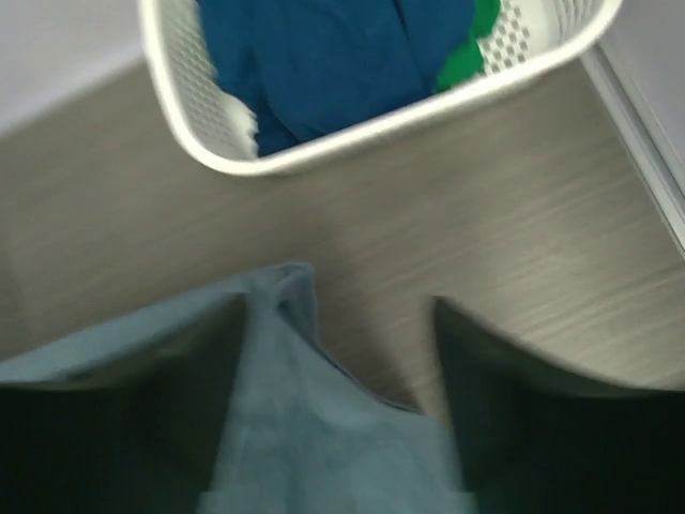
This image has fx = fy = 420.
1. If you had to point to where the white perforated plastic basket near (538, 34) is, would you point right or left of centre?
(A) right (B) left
(A) right
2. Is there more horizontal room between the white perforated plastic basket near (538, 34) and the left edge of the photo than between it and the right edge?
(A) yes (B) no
(A) yes
